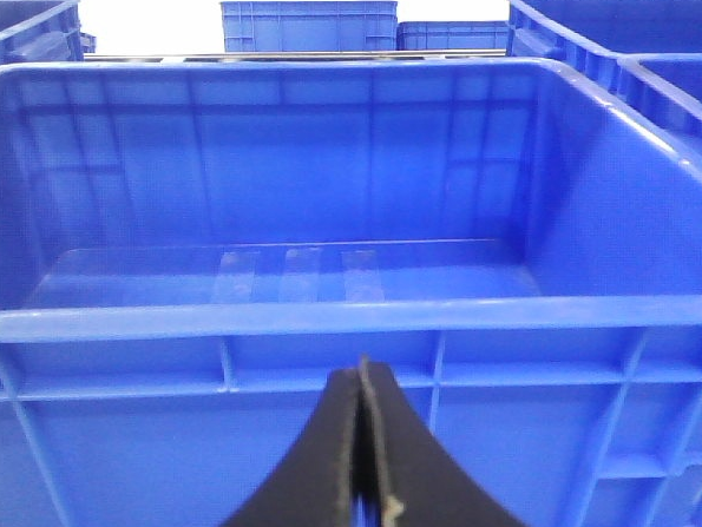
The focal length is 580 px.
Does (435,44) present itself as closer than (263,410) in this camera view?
No

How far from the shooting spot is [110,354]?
177mm

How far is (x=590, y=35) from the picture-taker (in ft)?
2.35

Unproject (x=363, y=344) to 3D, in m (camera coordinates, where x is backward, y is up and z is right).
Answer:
(-0.177, -0.025, 0.004)

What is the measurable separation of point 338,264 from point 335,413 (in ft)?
1.23

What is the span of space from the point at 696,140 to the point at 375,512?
1.074ft

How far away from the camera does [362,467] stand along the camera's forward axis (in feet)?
0.32

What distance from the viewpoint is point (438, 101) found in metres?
0.43

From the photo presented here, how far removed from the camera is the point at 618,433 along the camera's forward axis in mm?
202

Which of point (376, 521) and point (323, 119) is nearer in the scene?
point (376, 521)

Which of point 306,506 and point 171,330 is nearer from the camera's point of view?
point 306,506

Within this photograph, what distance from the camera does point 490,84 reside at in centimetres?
42.8

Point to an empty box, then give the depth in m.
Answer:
(329, 320), 0.169 m

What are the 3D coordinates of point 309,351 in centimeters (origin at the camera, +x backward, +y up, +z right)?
(-17.9, -2.7, -1.3)

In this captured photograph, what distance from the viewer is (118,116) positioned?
431 mm

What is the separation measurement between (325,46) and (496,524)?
1.12m

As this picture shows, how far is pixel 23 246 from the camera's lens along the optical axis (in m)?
0.43

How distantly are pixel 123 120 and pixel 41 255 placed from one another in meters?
0.13
